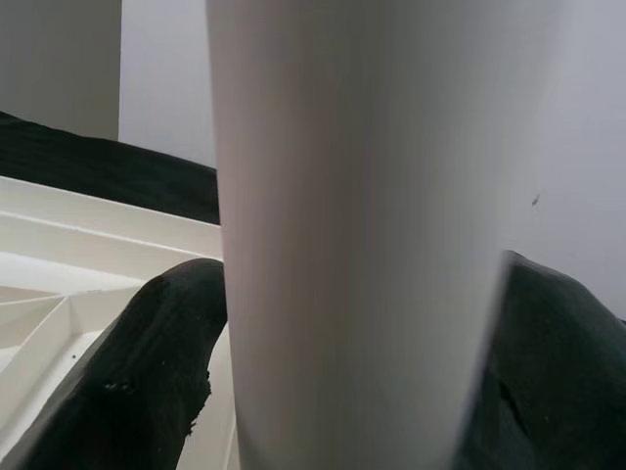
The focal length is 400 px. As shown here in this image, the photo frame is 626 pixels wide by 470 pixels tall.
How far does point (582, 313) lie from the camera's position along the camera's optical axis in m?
0.065

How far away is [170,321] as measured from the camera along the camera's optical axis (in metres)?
0.067

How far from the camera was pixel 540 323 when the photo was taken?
0.069m

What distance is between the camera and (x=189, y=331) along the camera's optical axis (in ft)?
0.229

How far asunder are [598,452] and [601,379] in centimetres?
1.1

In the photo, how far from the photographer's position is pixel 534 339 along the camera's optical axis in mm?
70

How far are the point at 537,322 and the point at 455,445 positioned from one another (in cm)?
2.7

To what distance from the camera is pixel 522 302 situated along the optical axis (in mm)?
73

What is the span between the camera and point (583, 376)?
0.061 metres

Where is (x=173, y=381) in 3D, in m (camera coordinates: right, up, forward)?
(-0.023, -0.025, 0.065)

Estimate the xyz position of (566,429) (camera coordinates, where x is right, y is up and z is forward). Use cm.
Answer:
(4.0, -3.1, 6.2)

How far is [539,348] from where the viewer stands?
0.069 meters

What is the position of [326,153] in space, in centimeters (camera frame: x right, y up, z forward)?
(0.2, 1.1, 5.4)

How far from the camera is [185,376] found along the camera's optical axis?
0.067 m
